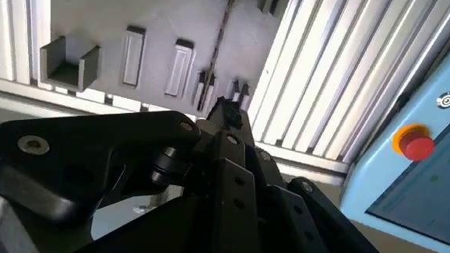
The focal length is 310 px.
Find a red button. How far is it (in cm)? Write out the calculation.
Location: (416, 144)
Edge pixels: (410, 132), (424, 159)
Size in pixels = √((424 - 410)² + (159 - 132)²) = 30 px
True size ≈ 3.0 cm
Depth = focal length × true size / size in pixels = 310 × 3.0 / 30 = 31.0 cm
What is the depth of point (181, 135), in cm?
10.8
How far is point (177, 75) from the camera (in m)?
0.307
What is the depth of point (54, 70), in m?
0.287
